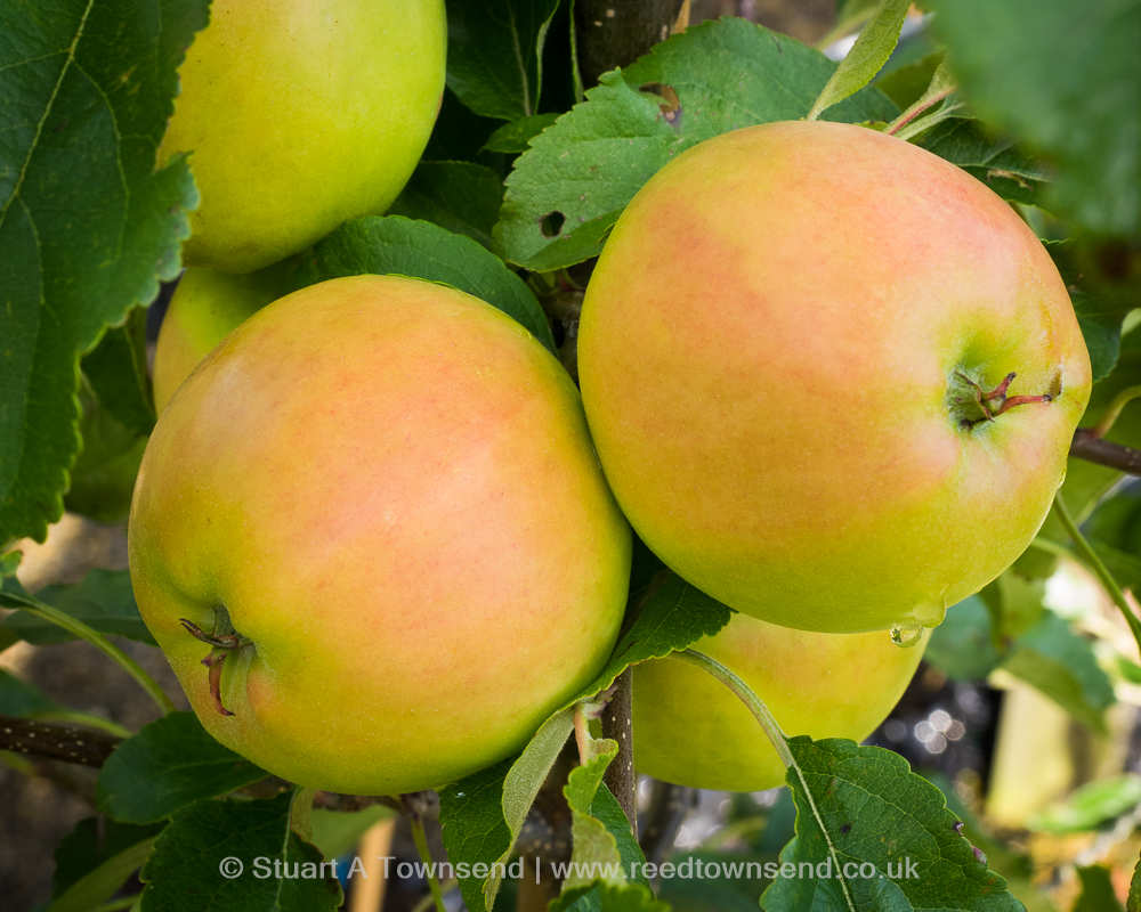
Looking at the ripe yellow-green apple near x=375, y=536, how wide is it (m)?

0.073

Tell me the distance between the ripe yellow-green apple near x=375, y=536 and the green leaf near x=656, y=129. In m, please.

0.087

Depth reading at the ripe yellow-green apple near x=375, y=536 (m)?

0.179

